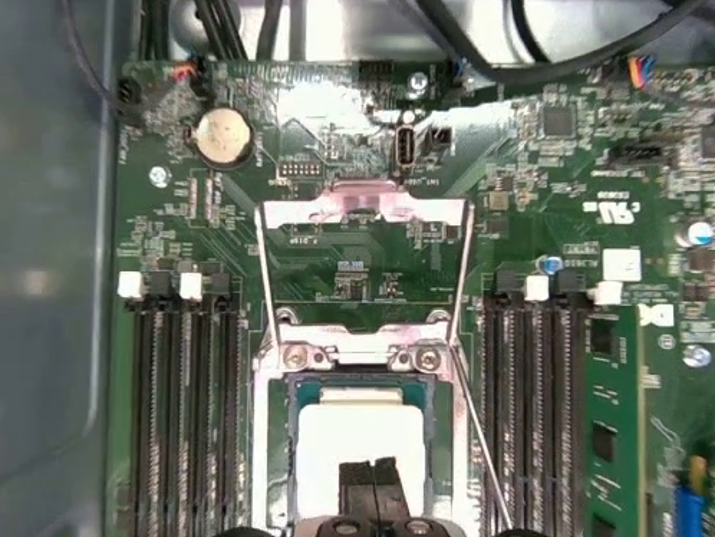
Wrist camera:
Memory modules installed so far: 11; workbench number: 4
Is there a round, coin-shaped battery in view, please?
Yes, there is
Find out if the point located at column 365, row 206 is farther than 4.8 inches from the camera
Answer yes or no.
yes
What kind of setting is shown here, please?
Inside a computer case
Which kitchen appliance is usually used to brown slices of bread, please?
A toaster
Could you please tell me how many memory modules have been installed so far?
11 modules
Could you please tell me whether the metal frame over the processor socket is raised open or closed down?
Raised open
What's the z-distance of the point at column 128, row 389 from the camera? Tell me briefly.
Looks like 7.9 inches.
